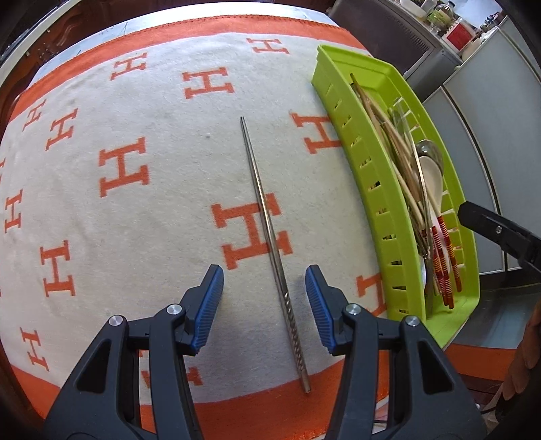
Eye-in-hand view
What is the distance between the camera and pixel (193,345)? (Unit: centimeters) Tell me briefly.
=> The range from the camera to pixel (193,345) is 6.1 centimeters.
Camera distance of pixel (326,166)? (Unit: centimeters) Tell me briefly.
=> The camera is separated from pixel (326,166) by 16.6 centimeters.
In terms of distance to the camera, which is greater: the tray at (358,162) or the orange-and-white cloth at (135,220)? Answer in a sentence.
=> Of the tray at (358,162) and the orange-and-white cloth at (135,220), the camera is farther from the tray.
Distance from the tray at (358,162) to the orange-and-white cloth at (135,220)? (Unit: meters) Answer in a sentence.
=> In the real scene, the orange-and-white cloth at (135,220) and the tray at (358,162) are separated by 0.180 meters, point to point.
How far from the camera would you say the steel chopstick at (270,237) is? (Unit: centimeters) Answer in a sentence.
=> Seen from the camera, the steel chopstick at (270,237) lies at a depth of 14.0 centimeters.
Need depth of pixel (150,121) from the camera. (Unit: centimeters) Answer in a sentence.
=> Relative to the camera, pixel (150,121) sits at a depth of 14.8 centimeters.
